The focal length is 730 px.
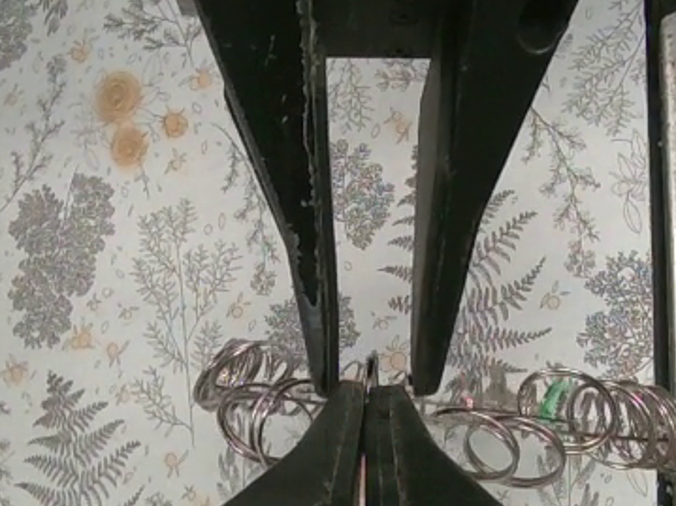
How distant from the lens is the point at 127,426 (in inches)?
19.51

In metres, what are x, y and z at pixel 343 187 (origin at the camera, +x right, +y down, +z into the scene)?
(0.004, -0.042, 0.484)

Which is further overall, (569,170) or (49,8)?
(49,8)

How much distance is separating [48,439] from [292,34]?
475mm

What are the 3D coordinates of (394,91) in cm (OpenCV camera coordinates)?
(3.8, -10.5, 48.8)

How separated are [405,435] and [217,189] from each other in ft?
1.381

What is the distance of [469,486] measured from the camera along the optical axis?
0.087 meters

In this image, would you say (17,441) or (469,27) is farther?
(17,441)

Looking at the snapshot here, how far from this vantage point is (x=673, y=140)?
16.81 inches

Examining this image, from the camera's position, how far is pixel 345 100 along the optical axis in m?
0.497

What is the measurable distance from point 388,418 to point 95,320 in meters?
0.443

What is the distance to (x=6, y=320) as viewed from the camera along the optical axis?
544mm

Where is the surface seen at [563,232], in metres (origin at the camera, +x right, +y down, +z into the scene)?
(0.136, -0.012, 0.434)

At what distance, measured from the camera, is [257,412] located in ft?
1.526

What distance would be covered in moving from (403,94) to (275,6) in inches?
15.19

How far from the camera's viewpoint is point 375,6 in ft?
0.463

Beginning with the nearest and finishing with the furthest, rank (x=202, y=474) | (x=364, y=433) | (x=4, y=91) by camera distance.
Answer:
(x=364, y=433) → (x=202, y=474) → (x=4, y=91)

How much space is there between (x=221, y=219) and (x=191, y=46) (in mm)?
134

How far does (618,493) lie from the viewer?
15.50 inches

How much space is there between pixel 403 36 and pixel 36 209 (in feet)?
1.541

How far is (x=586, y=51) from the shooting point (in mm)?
454

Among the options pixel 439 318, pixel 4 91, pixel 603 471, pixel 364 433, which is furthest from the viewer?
pixel 4 91

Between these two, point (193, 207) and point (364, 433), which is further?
point (193, 207)
